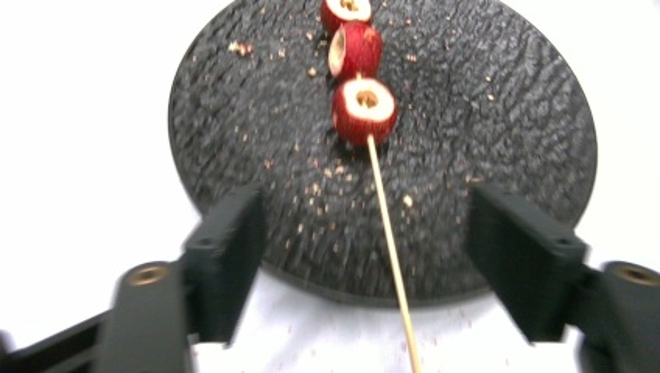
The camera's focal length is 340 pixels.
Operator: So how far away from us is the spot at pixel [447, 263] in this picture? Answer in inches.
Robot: 5.3 in
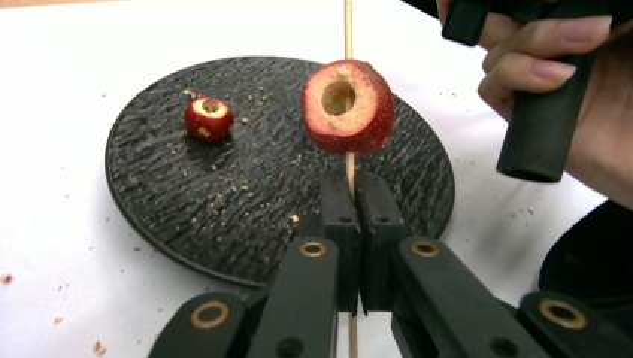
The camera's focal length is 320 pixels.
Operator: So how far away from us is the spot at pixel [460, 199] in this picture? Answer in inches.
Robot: 8.8 in
